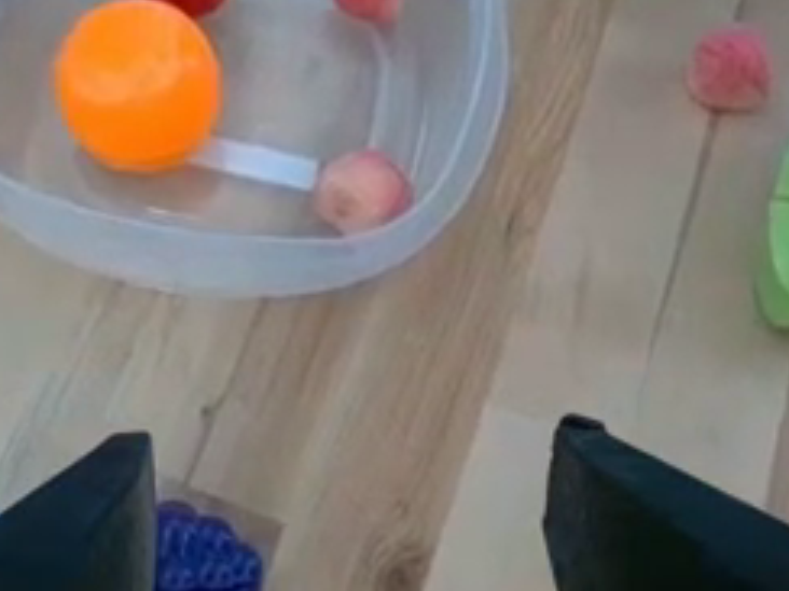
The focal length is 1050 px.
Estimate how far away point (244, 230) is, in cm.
34.9
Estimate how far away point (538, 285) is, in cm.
34.4
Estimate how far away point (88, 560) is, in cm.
7.8
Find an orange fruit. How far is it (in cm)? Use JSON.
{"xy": [140, 82], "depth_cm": 32.1}
